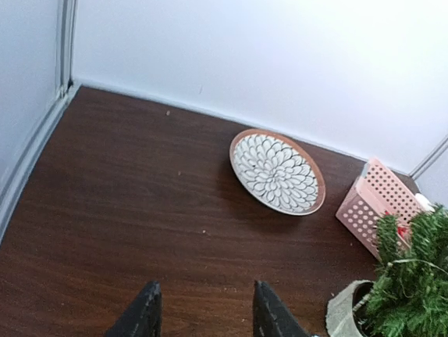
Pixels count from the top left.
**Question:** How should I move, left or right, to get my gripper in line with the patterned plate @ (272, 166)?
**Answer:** right

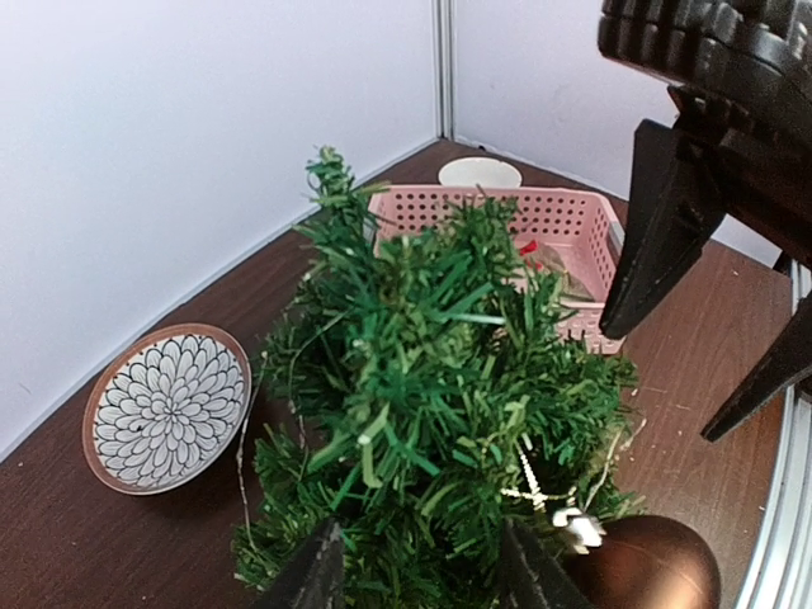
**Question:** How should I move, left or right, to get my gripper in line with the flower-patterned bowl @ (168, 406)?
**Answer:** left

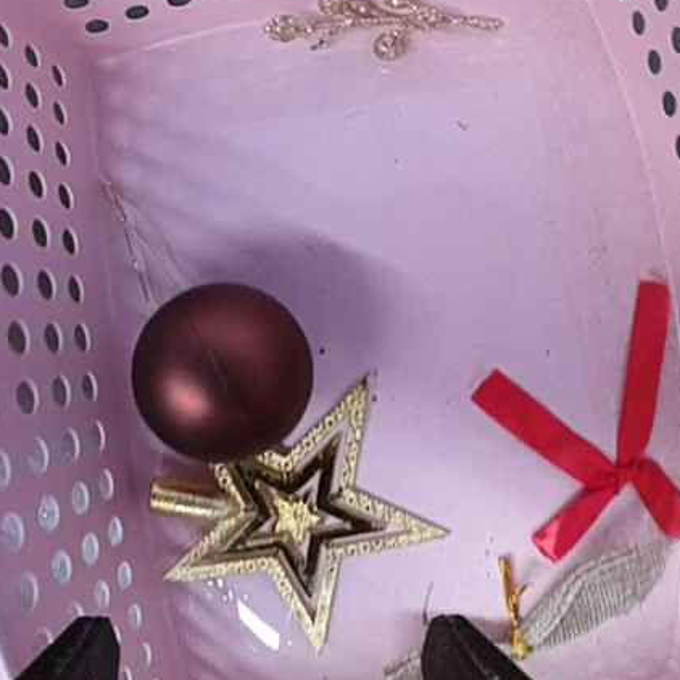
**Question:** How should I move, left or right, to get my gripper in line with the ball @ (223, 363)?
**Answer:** left

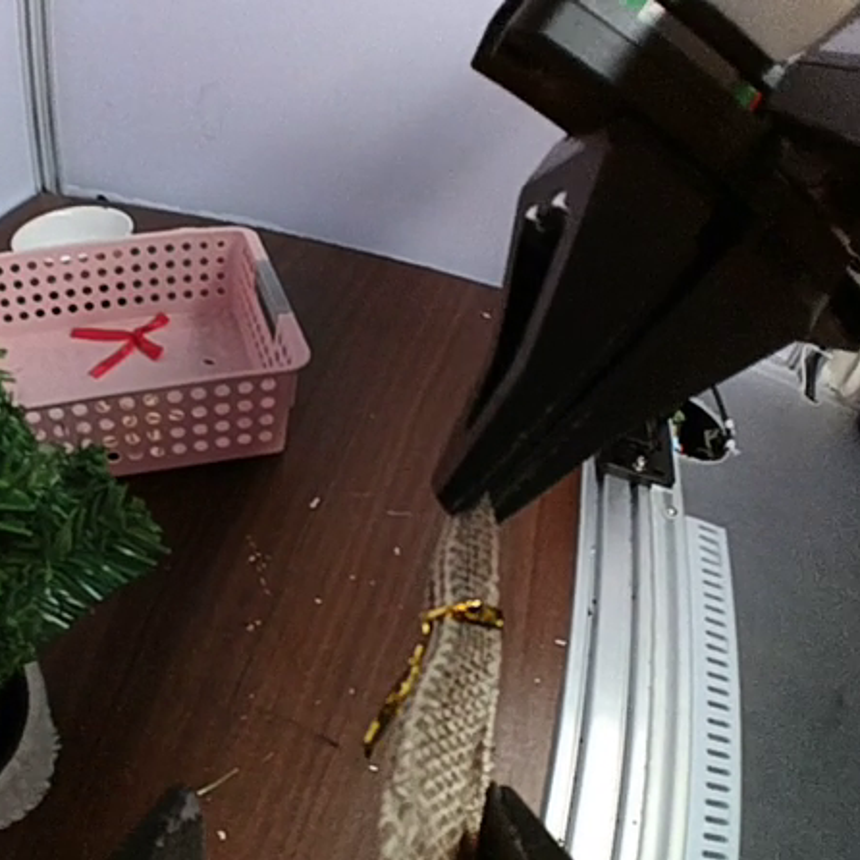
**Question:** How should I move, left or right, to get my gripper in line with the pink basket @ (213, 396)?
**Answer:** left

